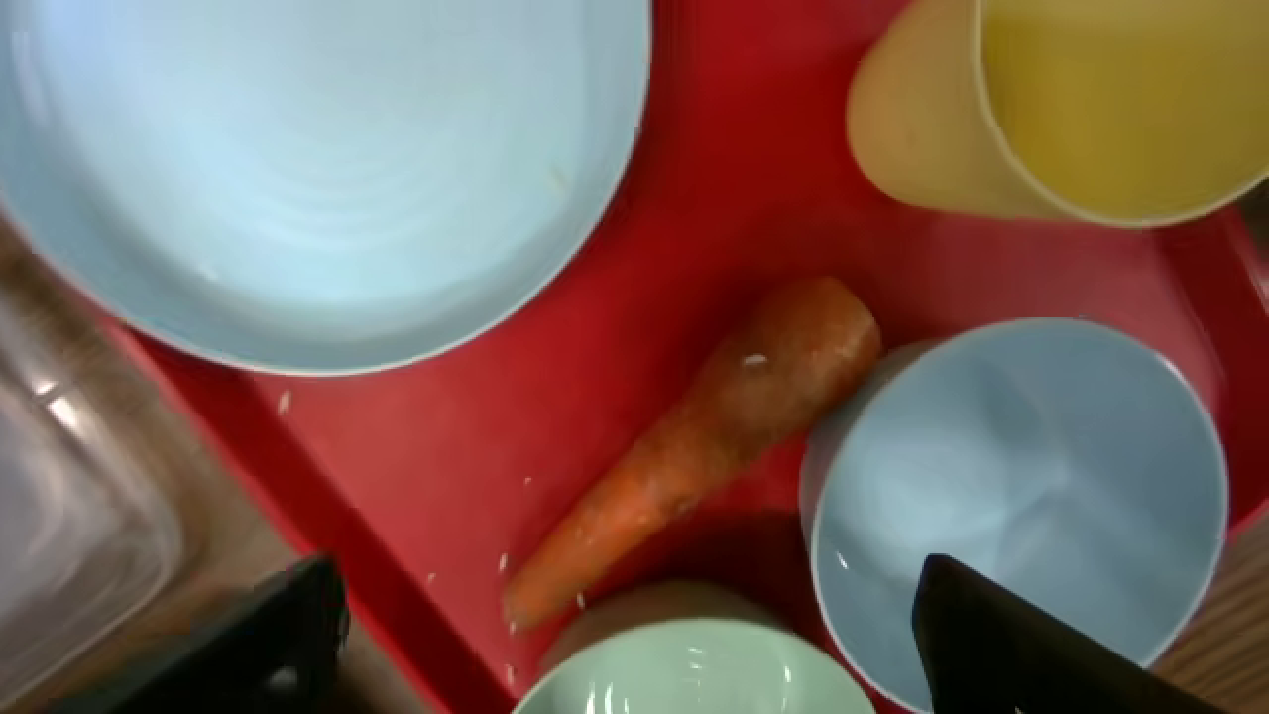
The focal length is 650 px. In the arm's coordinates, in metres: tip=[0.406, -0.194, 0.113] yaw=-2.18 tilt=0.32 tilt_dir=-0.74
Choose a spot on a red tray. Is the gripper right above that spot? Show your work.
Red tray: pixel (685, 238)
Spot straight below the gripper: (616, 414)
Offset right in the picture ≈ 0.022 m
Offset up in the picture ≈ 0.056 m
Picture right, in the arm's axes = (cos(yaw), sin(yaw)) = (cos(-2.18), sin(-2.18)) = (-0.572, -0.820)
Picture up, in the arm's axes = (-sin(yaw), cos(yaw)) = (0.820, -0.572)
Move = offset right * picture right + offset up * picture up = 0.022 * (-0.572, -0.820) + 0.056 * (0.820, -0.572) = (0.033, -0.050) m
New position = tip + move = (0.406, -0.194) + (0.033, -0.050) = (0.439, -0.244) m
Distance to move = sqrt(0.033^2 + (-0.050)^2) = 0.060 m
Lined up (within 0.02 m)? 0.060 >= 0.02, so no
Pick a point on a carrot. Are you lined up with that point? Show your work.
Carrot: pixel (698, 441)
Spot straight below the gripper: (616, 414)
Offset right in the picture ≈ 0.022 m
Offset up in the picture ≈ 0.000 m
Picture right, in the arm's axes = (cos(yaw), sin(yaw)) = (cos(-2.18), sin(-2.18)) = (-0.572, -0.820)
Picture up, in the arm's axes = (-sin(yaw), cos(yaw)) = (0.820, -0.572)
Move = offset right * picture right + offset up * picture up = 0.022 * (-0.572, -0.820) + 0.000 * (0.820, -0.572) = (-0.013, -0.018) m
New position = tip + move = (0.406, -0.194) + (-0.013, -0.018) = (0.393, -0.212) m
Distance to move = sqrt((-0.013)^2 + (-0.018)^2) = 0.022 m
Lined up (within 0.02 m)? 0.022 >= 0.02, so no
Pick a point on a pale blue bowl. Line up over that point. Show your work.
Pale blue bowl: pixel (1012, 498)
Spot straight below the gripper: (616, 414)
Offset right in the picture ≈ 0.137 m
Offset up in the picture ≈ -0.030 m
Picture right, in the arm's axes = (cos(yaw), sin(yaw)) = (cos(-2.18), sin(-2.18)) = (-0.572, -0.820)
Picture up, in the arm's axes = (-sin(yaw), cos(yaw)) = (0.820, -0.572)
Move = offset right * picture right + offset up * picture up = 0.137 * (-0.572, -0.820) + (-0.030) * (0.820, -0.572) = (-0.103, -0.095) m
New position = tip + move = (0.406, -0.194) + (-0.103, -0.095) = (0.303, -0.289) m
Distance to move = sqrt((-0.103)^2 + (-0.095)^2) = 0.140 m
Lined up before the move (within 0.02 m)? 0.140 >= 0.02, so no
